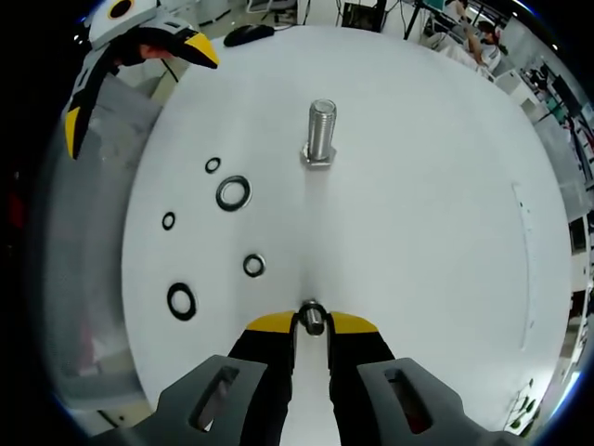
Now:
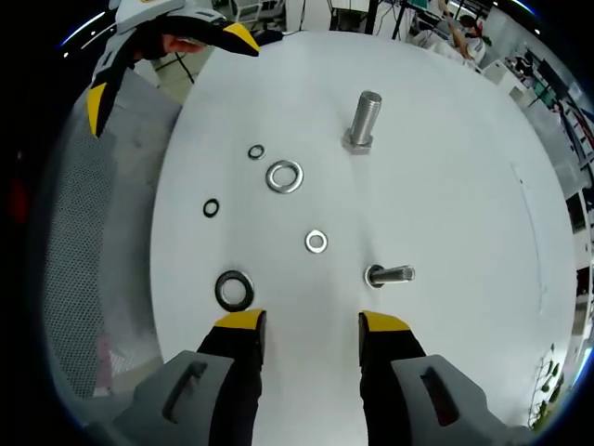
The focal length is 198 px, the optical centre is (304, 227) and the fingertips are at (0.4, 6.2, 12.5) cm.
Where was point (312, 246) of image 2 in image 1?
[250, 269]
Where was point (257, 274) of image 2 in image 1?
[200, 288]
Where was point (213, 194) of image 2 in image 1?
[171, 208]
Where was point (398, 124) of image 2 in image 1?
[376, 133]
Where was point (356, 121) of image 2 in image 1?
[313, 134]
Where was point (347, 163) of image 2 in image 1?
[302, 180]
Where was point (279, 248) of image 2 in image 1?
[221, 267]
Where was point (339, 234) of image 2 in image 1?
[279, 259]
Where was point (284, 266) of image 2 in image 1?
[223, 284]
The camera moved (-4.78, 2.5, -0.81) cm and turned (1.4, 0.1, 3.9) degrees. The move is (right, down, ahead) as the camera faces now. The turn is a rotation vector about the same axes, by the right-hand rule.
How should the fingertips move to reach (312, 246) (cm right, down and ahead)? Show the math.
Match in image 1: (250, 269)
Lens distortion: small
With the camera's turn undone = (250, 269) rotated by (-1.4, -0.1, -3.9) degrees = (252, 278)
Disparity in x = 252 - 312 = -60 px
Pixels from centre = 252 - 304 = -52 px
Depth = (focal length * move right - pixels from centre * move ahead) / disparity = (198 * (-4.78) - (-52) * (-0.81)) / (-60) = (-946.44 - 42.12) / (-60) = -988.56 / (-60) = 16.5 cm
Right of the camera = (x - centre x) * depth / focal length = (312 - 304) * 16.5 / 198 = 0.7 cm
Down from the camera = (y - centre y) * depth / focal length = (246 - 227) * 16.5 / 198 = 1.6 cm
Offset = (right, down, depth) - fingertips = (0.7, 1.6, 16.5) - (0.4, 6.2, 12.5) = (0.3, -4.6, 4.0) cm
If I closed now, would that point be between the fingertips? no
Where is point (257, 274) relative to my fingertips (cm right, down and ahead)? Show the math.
Match in image 1: (200, 288)
Lens distortion: too large to triangulate
Estimated depth ≈ 15.6 cm
Right of the camera ≈ -3.8 cm
Down from the camera ≈ 3.9 cm
Offset = (right, down, depth) - fingertips = (-3.8, 3.9, 15.6) - (0.4, 6.2, 12.5) = (-4.2, -2.3, 3.1) cm
If I closed now, would that point be between the fingertips? no
